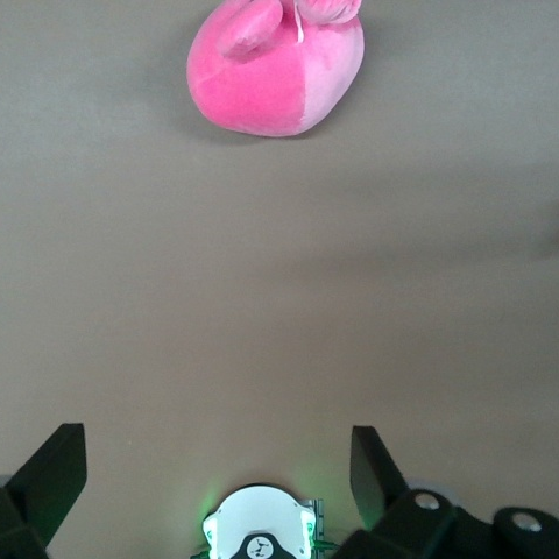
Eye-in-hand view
In image space, the end effector points at the pink toy after moving up.
To be level with the pink toy, the gripper must still advance 24.7 centimeters.
Compared with the jaws, the pink toy is off to the right.
